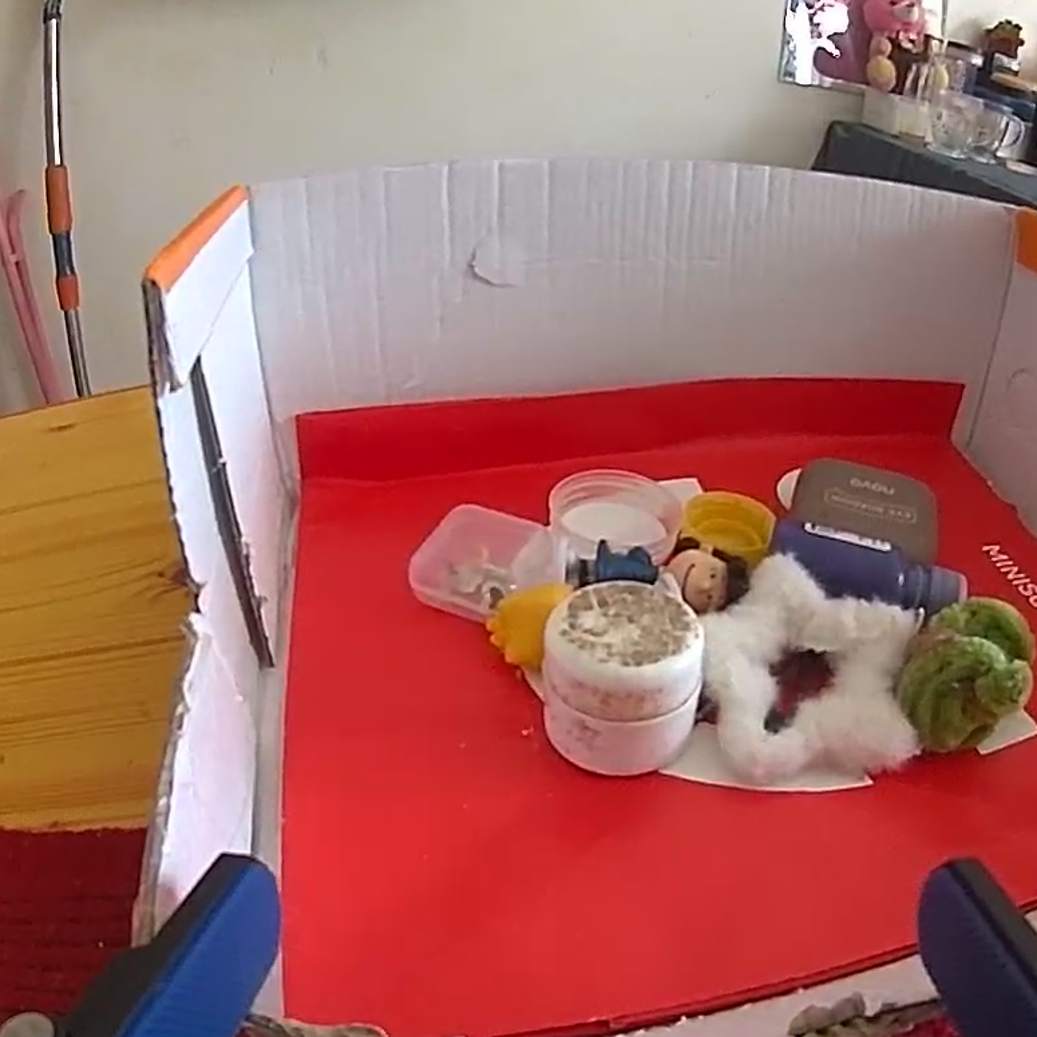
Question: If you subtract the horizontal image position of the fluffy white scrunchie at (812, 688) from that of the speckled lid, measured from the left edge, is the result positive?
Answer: No

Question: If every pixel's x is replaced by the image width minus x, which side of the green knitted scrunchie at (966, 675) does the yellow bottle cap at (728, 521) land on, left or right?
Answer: Right

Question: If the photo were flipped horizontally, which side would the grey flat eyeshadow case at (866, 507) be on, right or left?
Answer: Left

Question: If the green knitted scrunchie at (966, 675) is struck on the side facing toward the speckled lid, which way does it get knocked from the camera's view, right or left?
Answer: Right

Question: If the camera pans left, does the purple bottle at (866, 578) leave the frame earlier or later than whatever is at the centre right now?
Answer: Earlier

